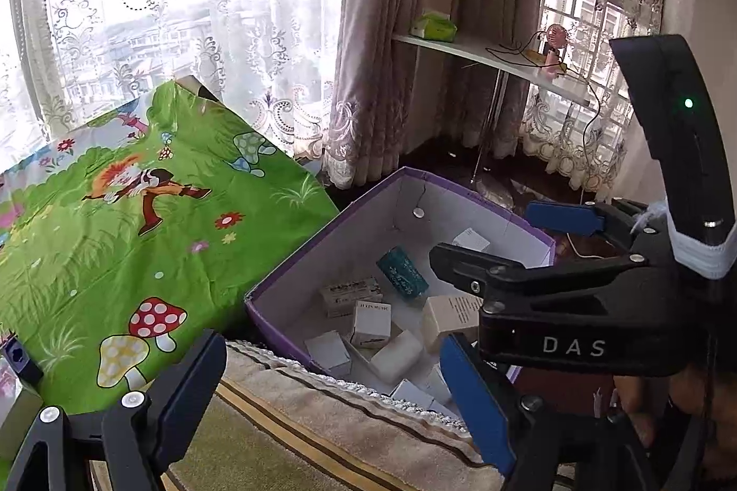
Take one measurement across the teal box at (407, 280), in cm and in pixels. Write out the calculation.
True span ≈ 7.3 cm
Endpoints: (386, 253), (420, 295)
Apparent span = √((420 − 386)² + (295 − 253)²) = 54 px
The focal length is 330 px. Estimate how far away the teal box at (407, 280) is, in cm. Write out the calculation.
Distance = focal length × true span ÷ apparent span = 330 × 7.3 ÷ 54 = 44.6 cm
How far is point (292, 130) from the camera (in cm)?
106.5
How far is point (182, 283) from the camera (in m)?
0.307
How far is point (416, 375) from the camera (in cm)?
33.5
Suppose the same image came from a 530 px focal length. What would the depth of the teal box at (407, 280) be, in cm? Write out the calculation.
Distance = focal length × true span ÷ apparent span = 530 × 7.3 ÷ 54 = 71.6 cm
